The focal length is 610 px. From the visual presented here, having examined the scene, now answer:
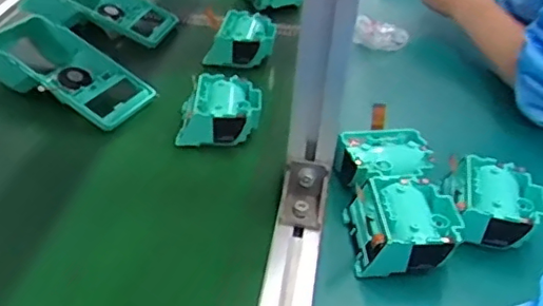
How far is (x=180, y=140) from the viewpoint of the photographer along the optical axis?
1.950 feet

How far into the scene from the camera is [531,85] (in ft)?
2.05

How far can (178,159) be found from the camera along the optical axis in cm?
58.0

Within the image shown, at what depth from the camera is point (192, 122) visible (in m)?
0.58

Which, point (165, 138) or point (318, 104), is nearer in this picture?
point (318, 104)

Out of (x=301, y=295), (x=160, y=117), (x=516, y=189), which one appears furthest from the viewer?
(x=160, y=117)

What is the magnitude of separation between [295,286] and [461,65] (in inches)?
15.25

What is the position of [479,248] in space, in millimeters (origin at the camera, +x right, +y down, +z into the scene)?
(170, 78, 504)

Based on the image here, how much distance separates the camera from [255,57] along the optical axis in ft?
2.30

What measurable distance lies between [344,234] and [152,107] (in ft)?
0.87

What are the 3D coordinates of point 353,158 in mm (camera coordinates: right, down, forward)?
(70, 5, 523)

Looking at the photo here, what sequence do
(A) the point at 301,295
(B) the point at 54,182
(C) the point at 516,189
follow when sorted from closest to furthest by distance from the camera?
(A) the point at 301,295 → (C) the point at 516,189 → (B) the point at 54,182

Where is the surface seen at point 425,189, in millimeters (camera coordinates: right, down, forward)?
(125, 30, 499)

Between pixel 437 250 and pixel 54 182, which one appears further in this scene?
pixel 54 182

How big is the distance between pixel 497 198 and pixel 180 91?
338 mm

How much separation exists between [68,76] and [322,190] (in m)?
0.31

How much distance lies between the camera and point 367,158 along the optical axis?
520mm

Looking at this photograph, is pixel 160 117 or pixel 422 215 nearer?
pixel 422 215

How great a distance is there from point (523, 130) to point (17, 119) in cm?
53.7

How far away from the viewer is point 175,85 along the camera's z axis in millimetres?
670

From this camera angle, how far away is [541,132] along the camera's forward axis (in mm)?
666

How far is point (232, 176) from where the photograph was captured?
1.857 feet

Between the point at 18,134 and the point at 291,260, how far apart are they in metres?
0.31
